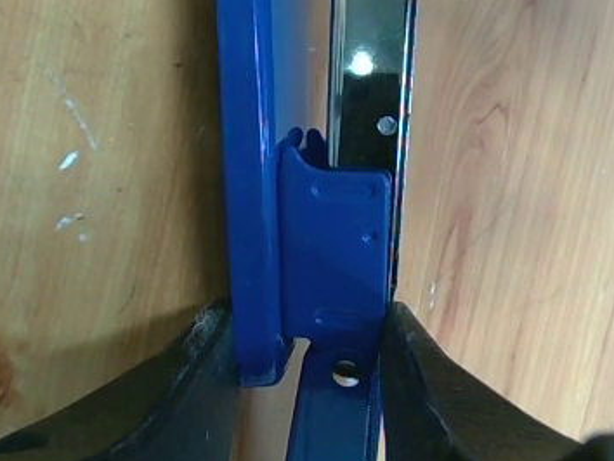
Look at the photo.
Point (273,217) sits 129 millimetres from the camera.
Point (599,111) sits 318 millimetres from the camera.
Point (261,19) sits 117 millimetres from the camera.
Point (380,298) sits 132 millimetres from the camera.
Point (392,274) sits 138 millimetres from the camera.
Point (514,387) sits 309 millimetres from the camera.
